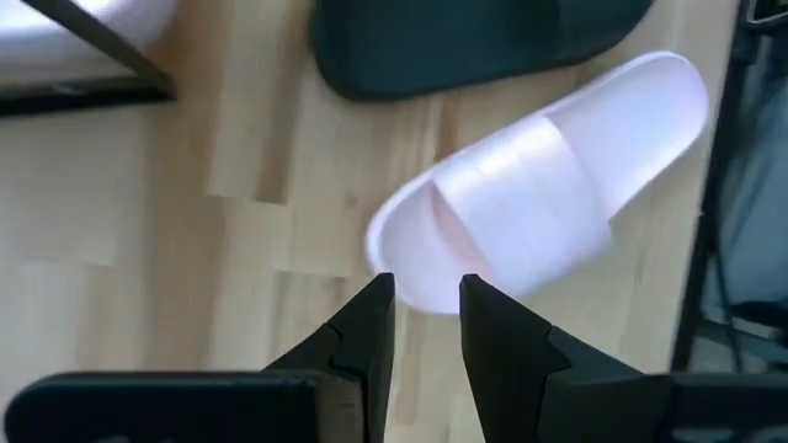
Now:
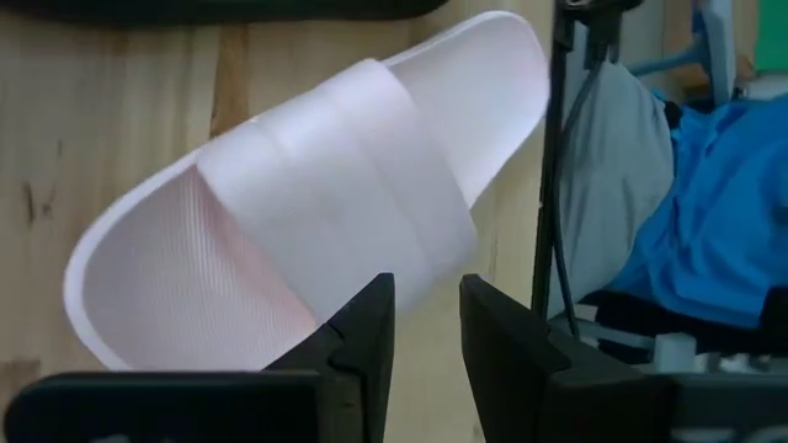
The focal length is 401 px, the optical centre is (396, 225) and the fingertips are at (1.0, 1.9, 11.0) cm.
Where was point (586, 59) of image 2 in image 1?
[768, 72]
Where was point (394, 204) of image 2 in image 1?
[550, 209]
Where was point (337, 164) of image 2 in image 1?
[515, 181]
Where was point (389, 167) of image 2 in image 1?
[546, 187]
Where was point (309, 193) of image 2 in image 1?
[496, 198]
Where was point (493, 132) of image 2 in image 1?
[642, 153]
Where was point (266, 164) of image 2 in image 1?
[473, 180]
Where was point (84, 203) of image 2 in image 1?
[370, 196]
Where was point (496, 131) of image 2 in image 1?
[646, 152]
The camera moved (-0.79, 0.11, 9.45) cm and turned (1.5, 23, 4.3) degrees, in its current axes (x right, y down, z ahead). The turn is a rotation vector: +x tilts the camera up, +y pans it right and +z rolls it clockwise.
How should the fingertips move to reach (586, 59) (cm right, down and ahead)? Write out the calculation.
Match in image 1: (768, 72)
Lens distortion: small
With the camera's turn undone = (768, 72) rotated by (-1.5, -23, -4.3) degrees = (531, 99)
Disparity in x = 531 - 586 = -55 px
Pixels from centre = 531 - 396 = 135 px
Depth = (focal length * move right - pixels from centre * move ahead) / disparity = (401 * (-0.79) - 135 * 9.45) / (-55) = (-316.79 - 1275.75) / (-55) = -1592.54 / (-55) = 29.0 cm
Right of the camera ≈ 14.0 cm
Down from the camera ≈ -12.2 cm
Offset = (right, down, depth) - fingertips = (14.0, -12.2, 29.0) - (1.0, 1.9, 11.0) = (13.0, -14.1, 18.0) cm
Between the fingers? no
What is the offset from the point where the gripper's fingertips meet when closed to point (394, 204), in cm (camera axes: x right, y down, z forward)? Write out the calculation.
Match in image 1: (550, 209)
Lens distortion: small, but the parallax is too slight for a reliable depth
Depth ≈ 15.2 cm
Right of the camera = (x - centre x) * depth / focal length = (394 - 396) * 15.2 / 401 = -0.1 cm
Down from the camera = (y - centre y) * depth / focal length = (204 - 225) * 15.2 / 401 = -0.8 cm
Offset = (right, down, depth) - fingertips = (-0.1, -0.8, 15.2) - (1.0, 1.9, 11.0) = (-1.1, -2.7, 4.2) cm
Between the fingers? no
